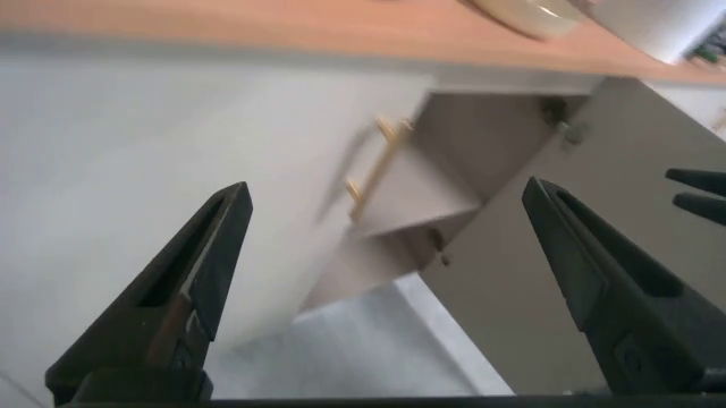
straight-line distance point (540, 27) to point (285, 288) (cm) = 48
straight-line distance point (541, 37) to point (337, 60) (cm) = 22
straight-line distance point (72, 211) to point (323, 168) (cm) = 19
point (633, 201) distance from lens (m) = 0.58
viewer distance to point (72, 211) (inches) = 10
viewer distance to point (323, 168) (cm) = 35
